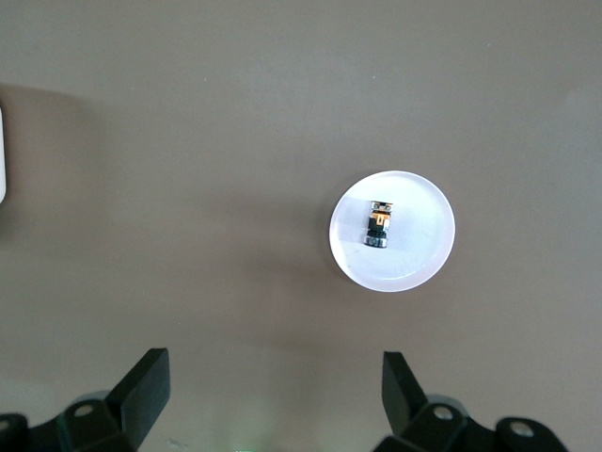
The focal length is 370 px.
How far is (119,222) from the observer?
577 mm

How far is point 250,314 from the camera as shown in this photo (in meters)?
0.600

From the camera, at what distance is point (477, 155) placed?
0.531 meters

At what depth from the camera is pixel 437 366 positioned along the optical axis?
60.6 cm

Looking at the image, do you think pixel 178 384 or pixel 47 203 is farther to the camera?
pixel 178 384

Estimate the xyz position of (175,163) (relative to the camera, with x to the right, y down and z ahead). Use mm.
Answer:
(-195, -98, 553)

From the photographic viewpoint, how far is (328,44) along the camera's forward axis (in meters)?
0.508

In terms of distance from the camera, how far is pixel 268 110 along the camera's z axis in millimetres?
531

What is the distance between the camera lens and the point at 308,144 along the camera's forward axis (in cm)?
53.8

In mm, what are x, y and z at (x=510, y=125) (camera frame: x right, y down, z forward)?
(298, -147, 521)

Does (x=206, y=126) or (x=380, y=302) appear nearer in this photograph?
(x=206, y=126)

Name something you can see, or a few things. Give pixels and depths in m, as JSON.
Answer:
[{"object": "pink plate", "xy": [414, 268], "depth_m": 0.566}]

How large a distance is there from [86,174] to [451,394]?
696 millimetres

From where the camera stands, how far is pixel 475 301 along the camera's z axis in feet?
1.901

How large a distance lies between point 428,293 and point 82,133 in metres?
0.592

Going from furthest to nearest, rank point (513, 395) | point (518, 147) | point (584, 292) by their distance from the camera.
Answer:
point (513, 395)
point (584, 292)
point (518, 147)

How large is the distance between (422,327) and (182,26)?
58.3cm

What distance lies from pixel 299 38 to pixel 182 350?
52.9cm
